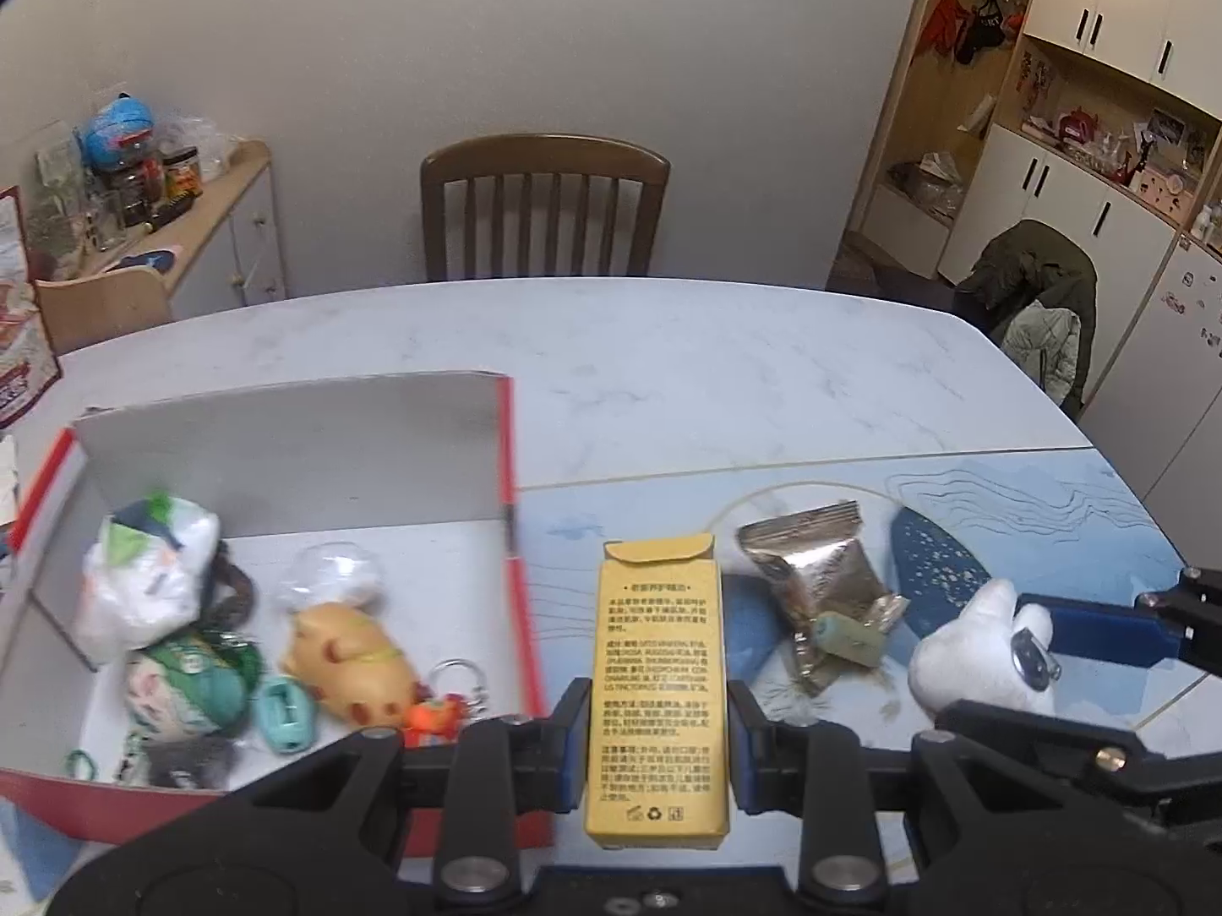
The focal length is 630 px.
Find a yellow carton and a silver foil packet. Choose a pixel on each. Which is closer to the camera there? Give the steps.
Yellow carton: at (657, 676), depth ≈ 14.6 cm
Silver foil packet: at (816, 575), depth ≈ 33.6 cm
Depths: 14.6 < 33.6
Closer: yellow carton
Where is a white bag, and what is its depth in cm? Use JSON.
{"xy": [144, 579], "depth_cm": 22.8}
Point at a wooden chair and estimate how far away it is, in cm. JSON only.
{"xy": [542, 207], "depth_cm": 103.0}
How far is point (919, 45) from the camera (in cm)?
205.5
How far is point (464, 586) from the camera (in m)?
0.338
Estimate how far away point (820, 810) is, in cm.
7.3
